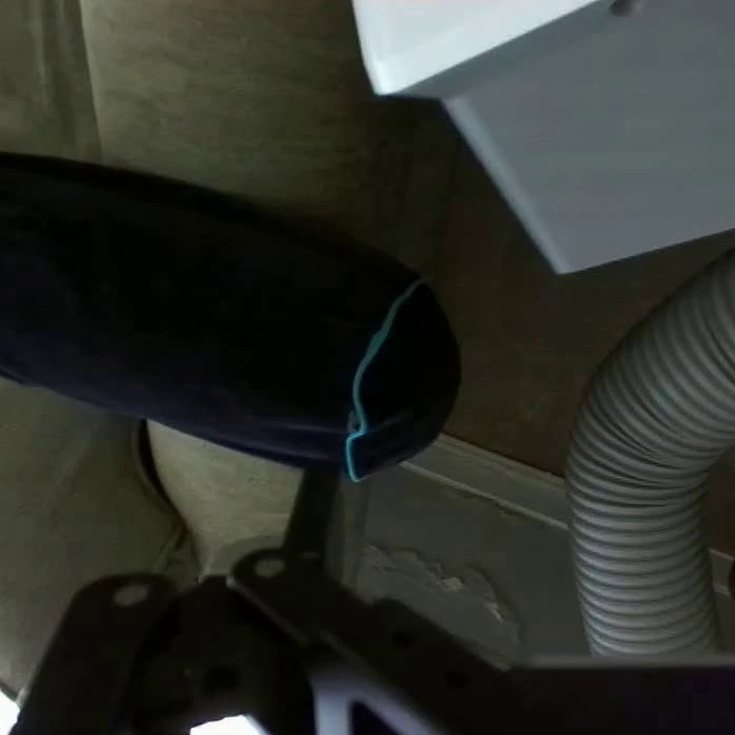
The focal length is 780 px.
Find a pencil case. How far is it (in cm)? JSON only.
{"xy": [162, 313], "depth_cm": 48.1}
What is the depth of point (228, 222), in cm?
51.6
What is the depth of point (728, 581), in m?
1.272
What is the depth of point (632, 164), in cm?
33.5
